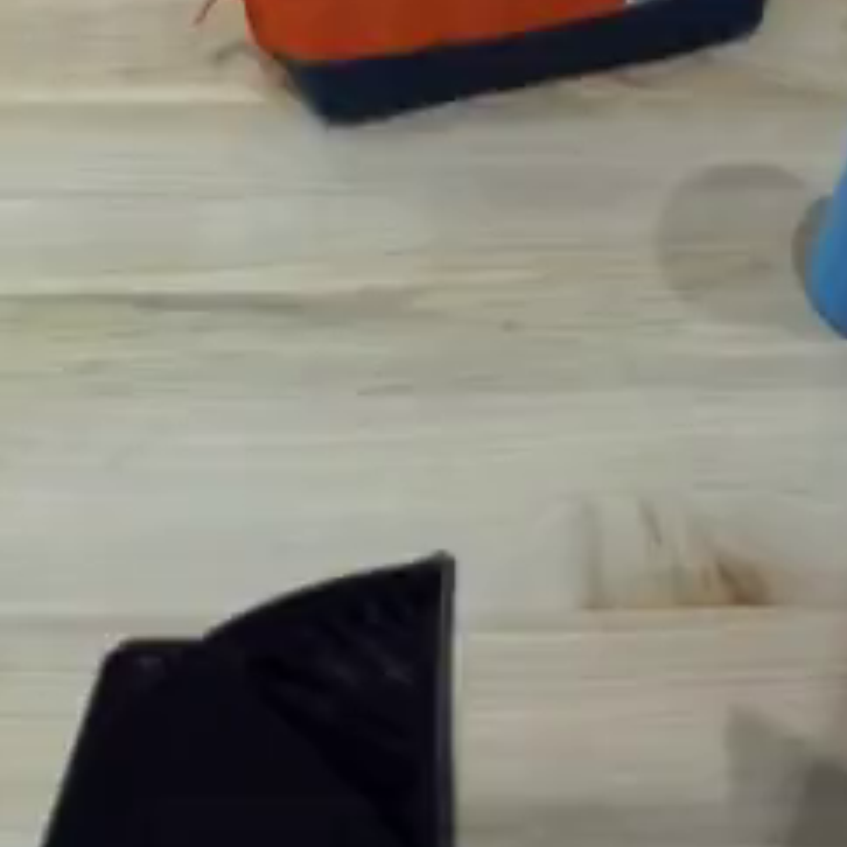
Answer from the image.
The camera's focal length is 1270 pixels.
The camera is 49.1 centimeters above the table.
